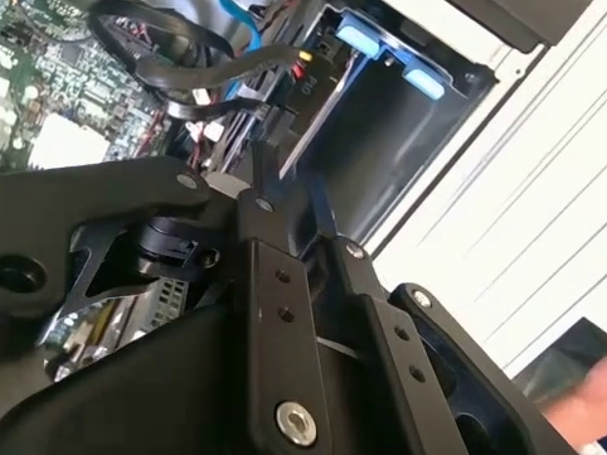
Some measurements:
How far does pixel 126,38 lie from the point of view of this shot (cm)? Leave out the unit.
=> 30.0
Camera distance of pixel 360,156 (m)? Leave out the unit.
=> 0.276
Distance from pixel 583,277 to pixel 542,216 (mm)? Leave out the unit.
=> 79
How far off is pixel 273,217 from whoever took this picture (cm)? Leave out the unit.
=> 11.6
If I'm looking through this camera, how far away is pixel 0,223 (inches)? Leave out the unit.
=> 2.8
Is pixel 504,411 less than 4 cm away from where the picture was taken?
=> No
